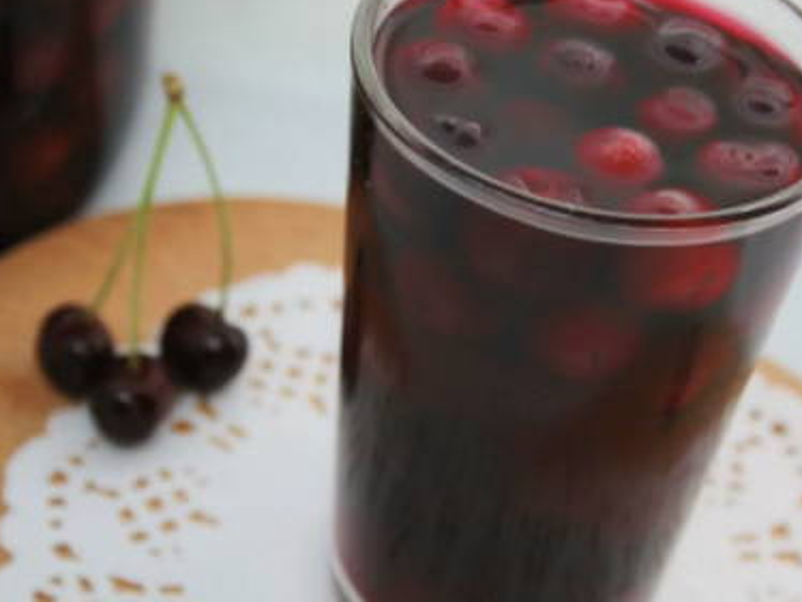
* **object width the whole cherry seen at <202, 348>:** 17 millimetres
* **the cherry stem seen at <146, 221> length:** 57 millimetres
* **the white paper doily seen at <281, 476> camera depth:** 466 millimetres
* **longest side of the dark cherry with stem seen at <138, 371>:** 71 millimetres
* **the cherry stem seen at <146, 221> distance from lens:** 510 millimetres
